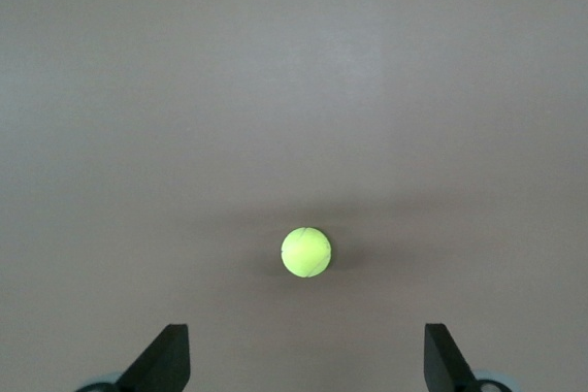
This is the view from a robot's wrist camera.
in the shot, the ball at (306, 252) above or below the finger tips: above
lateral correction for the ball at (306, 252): left
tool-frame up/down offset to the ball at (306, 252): down by 5.8 centimeters
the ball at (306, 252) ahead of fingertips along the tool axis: 33.8 centimeters
